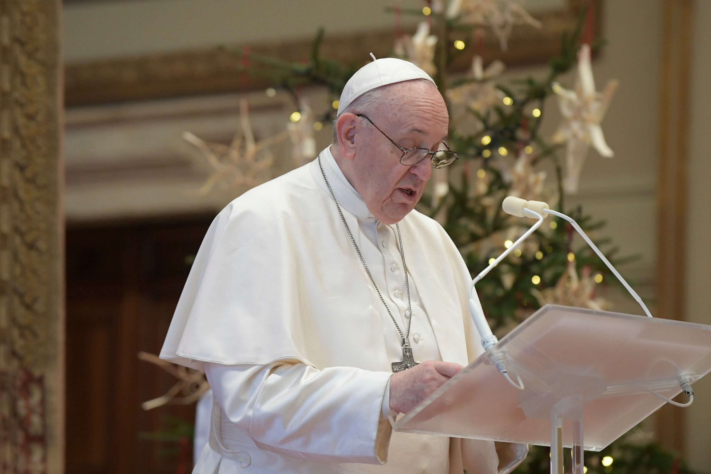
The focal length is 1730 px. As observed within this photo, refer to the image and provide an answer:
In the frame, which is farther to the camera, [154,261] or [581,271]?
[154,261]

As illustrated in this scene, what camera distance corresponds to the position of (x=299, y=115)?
8.80 m

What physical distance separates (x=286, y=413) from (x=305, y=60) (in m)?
8.28

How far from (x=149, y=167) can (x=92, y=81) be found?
81 centimetres

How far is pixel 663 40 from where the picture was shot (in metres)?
10.6

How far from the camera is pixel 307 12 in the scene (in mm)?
12547

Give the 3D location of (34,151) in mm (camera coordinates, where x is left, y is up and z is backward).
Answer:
(1231, 329, -6613)

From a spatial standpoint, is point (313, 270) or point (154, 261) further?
point (154, 261)

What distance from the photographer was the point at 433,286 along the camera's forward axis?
5.03m

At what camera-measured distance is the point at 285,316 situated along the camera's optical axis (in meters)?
4.28

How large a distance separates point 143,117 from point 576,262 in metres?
5.96

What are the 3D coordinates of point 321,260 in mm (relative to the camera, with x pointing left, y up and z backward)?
(93, -63, -4723)

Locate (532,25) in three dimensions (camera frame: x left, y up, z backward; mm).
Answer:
(-1131, 1348, -11023)

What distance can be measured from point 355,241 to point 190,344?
0.77 metres

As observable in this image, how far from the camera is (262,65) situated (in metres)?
12.0

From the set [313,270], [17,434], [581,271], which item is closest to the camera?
[313,270]

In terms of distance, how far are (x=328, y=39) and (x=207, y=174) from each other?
1356 mm

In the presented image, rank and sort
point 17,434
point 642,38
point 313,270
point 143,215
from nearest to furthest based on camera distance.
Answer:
point 313,270 → point 17,434 → point 642,38 → point 143,215

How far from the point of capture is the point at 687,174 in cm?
1024

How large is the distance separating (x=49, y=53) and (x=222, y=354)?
2.85 meters

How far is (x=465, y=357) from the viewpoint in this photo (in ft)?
15.7

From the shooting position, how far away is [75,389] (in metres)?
13.5

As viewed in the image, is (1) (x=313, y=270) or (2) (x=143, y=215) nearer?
(1) (x=313, y=270)
